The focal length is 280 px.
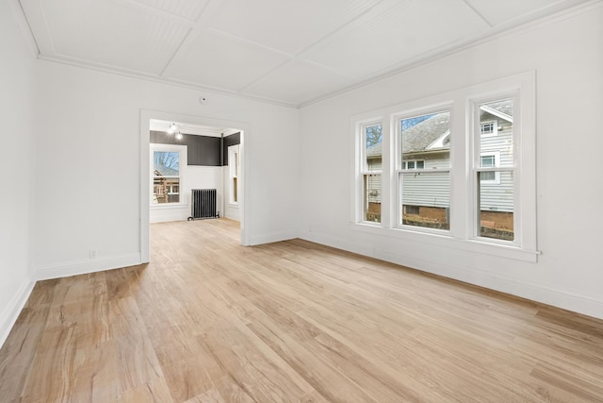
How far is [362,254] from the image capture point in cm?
445

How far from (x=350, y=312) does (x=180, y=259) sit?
286cm

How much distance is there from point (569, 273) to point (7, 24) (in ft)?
16.9

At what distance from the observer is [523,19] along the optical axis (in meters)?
2.62

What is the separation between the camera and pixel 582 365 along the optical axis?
1.79m

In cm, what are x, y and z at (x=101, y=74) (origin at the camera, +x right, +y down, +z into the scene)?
(-260, -165, 367)

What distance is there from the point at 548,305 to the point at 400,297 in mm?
1324

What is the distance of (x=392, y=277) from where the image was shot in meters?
3.41

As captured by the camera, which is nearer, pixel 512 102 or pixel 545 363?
pixel 545 363

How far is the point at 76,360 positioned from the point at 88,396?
451 millimetres

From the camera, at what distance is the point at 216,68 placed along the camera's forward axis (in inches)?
147

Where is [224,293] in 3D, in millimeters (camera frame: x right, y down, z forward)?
(-808, 962, 2969)

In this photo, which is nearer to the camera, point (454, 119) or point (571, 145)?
point (571, 145)

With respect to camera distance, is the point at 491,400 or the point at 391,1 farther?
the point at 391,1

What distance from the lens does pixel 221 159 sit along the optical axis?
9.03 meters

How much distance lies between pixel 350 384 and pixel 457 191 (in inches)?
101

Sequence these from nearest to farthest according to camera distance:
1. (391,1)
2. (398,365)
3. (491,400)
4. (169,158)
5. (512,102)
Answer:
(491,400) → (398,365) → (391,1) → (512,102) → (169,158)

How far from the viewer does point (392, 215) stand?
403 cm

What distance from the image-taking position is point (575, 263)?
99.4 inches

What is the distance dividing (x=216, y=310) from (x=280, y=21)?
9.01ft

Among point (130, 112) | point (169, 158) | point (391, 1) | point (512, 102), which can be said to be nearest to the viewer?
point (391, 1)

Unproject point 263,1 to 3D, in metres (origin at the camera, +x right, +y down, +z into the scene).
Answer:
(-0.32, -1.67, 2.36)

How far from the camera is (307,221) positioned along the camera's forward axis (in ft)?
18.3
